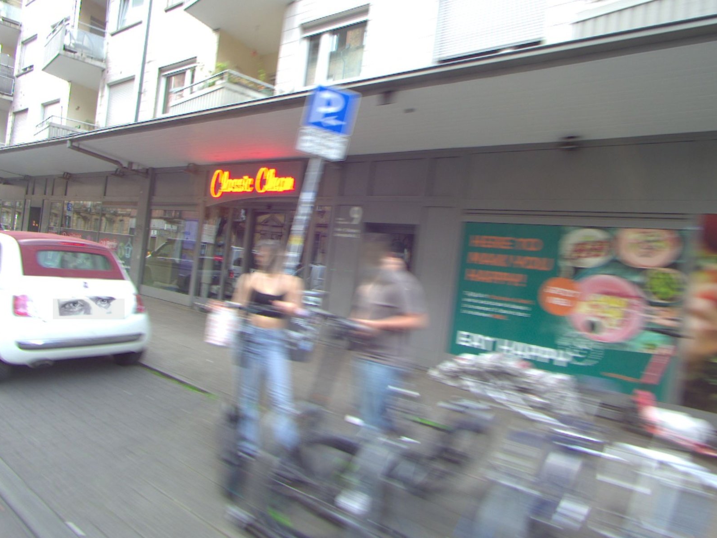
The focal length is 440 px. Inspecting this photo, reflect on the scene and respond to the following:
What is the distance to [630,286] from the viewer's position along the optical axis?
5.45m

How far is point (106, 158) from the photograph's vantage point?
11.7 meters

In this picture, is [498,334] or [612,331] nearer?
[612,331]

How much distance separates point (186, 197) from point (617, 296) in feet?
31.5

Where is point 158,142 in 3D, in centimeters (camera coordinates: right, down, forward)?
(-426, -258, 949)

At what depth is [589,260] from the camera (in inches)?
225

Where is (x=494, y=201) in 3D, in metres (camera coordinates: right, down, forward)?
(1.99, -0.94, 6.47)

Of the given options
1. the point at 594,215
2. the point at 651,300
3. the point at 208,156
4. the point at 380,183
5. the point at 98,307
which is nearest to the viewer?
the point at 98,307

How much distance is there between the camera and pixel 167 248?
12596mm

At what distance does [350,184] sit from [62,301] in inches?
195

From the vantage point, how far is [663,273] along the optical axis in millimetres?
5274

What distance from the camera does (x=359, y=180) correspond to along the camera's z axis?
315 inches

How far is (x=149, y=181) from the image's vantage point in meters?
12.0

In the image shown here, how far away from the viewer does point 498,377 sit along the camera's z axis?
5.87 metres

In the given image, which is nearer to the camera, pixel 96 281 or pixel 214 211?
pixel 96 281

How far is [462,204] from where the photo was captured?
6.75 meters

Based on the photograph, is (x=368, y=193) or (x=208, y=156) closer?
(x=368, y=193)

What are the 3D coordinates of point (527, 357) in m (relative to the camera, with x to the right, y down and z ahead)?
(2.31, 1.16, 6.02)

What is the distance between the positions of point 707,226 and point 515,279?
2.21 meters

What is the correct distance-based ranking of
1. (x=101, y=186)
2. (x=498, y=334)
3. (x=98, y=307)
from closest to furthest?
(x=98, y=307) < (x=498, y=334) < (x=101, y=186)

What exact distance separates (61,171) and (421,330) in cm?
1621

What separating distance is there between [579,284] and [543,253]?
604 millimetres

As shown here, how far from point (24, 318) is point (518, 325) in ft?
19.0
